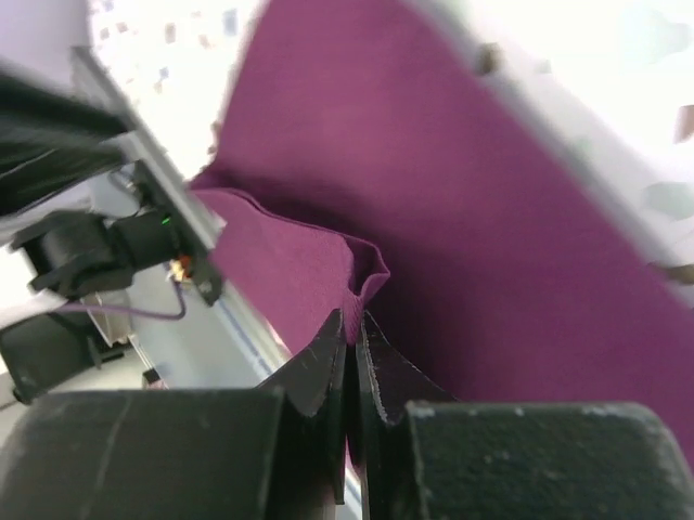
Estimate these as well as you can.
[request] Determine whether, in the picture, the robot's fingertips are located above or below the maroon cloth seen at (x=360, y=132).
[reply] below
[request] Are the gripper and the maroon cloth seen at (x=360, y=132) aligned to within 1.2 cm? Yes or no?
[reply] no
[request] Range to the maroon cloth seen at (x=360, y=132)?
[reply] ~18.2 cm
